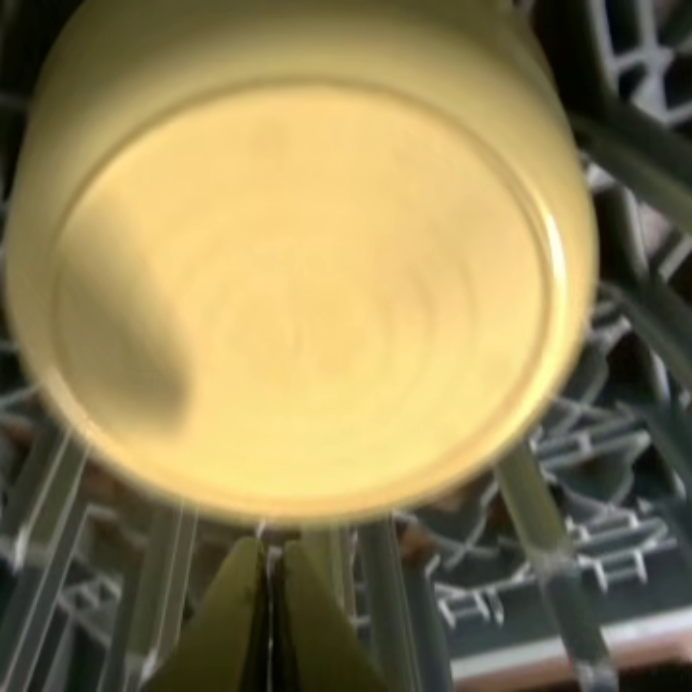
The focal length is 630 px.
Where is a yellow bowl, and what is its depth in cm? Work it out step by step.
Location: (300, 250)
Endpoints: (6, 260), (594, 260)
Span in the image = 594 - 6 = 588 px
Physical span: about 9.5 cm
Distance = focal length * physical span / span in the image = 630 * 9.5 / 588 = 10.2 cm
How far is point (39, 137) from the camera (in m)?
0.10
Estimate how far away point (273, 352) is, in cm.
10.5
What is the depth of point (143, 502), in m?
0.25
